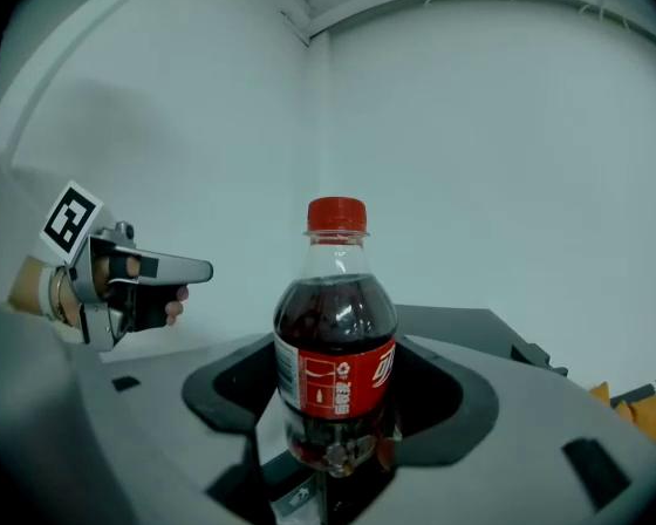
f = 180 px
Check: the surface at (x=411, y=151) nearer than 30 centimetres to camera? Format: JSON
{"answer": false}
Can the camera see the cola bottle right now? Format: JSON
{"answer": true}
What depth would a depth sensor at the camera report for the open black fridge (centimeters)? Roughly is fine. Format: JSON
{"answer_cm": null}
